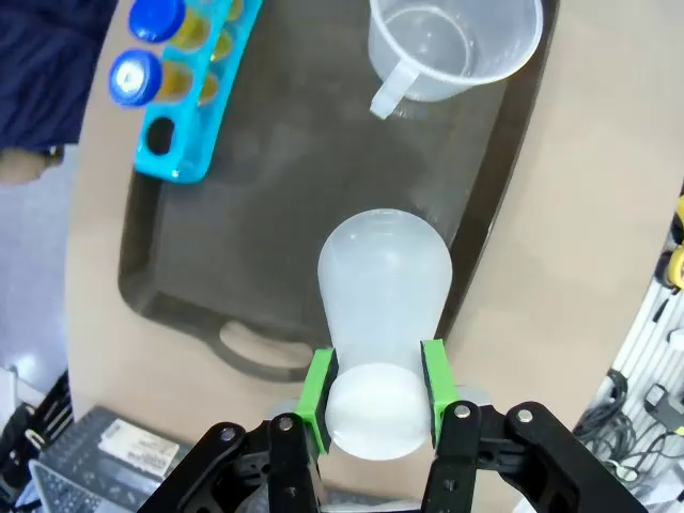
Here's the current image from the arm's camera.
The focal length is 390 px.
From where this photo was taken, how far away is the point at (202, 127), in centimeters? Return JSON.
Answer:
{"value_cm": 26.3}
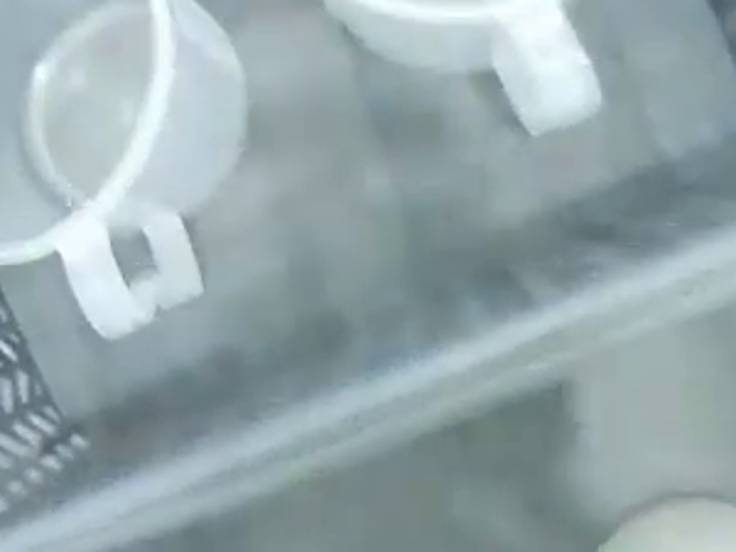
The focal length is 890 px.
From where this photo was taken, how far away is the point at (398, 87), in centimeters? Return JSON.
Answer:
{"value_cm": 30.4}
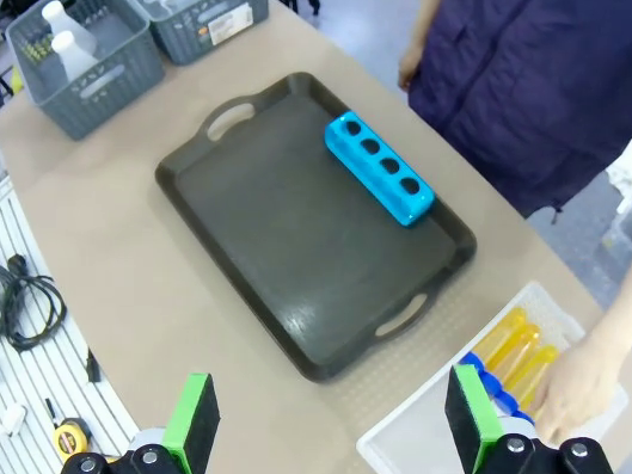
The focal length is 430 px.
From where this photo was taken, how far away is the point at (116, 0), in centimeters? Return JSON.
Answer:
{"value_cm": 69.5}
